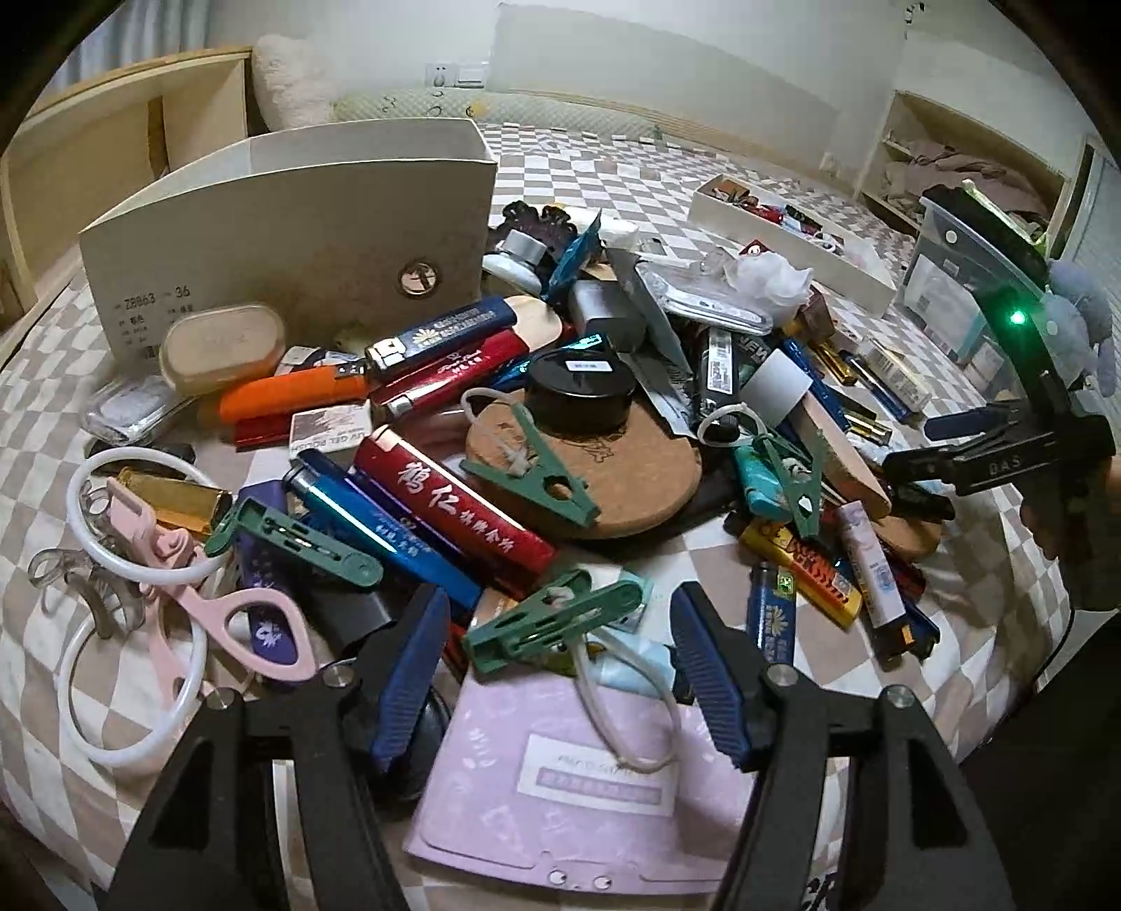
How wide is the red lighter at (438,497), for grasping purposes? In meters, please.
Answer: 0.017 m
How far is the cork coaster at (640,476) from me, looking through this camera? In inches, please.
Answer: 6.5 in
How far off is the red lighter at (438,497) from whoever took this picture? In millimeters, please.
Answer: 136 mm
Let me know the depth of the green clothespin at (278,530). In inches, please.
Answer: 4.5 in
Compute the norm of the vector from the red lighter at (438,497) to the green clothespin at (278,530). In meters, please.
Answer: 0.054 m
